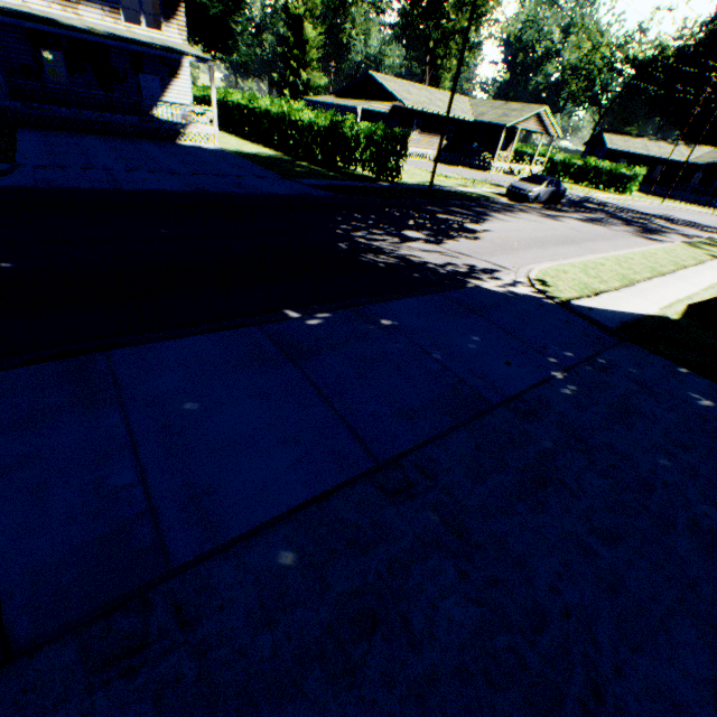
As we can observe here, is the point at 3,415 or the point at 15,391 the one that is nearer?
the point at 3,415

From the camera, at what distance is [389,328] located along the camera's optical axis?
6.39 metres

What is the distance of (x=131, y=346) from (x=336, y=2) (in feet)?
307

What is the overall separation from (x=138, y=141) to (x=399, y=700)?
2632cm

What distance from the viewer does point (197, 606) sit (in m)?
2.63

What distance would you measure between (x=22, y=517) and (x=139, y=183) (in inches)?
507

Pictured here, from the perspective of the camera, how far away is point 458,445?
438 cm

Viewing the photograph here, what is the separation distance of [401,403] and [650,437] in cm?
360

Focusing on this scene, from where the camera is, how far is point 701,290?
11.6 m

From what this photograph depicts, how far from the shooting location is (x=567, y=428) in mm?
4965

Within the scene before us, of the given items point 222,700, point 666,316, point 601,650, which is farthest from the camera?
point 666,316

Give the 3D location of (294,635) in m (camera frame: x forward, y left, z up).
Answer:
(2.57, 0.46, -1.99)

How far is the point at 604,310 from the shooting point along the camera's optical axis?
8.75m

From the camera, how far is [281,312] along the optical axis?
6.42m

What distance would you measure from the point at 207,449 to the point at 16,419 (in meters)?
1.96

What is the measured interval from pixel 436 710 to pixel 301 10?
71.4 m

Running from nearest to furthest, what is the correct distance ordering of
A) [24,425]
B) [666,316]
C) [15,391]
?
[24,425] → [15,391] → [666,316]

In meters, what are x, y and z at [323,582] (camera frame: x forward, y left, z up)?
(2.89, 0.28, -1.80)

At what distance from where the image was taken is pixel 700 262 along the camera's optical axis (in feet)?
50.6

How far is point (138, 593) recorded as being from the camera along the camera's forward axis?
104 inches

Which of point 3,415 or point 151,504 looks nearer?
point 151,504

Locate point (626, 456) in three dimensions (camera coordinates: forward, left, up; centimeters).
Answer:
(468, -350, -128)

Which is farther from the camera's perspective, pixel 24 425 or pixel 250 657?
pixel 24 425
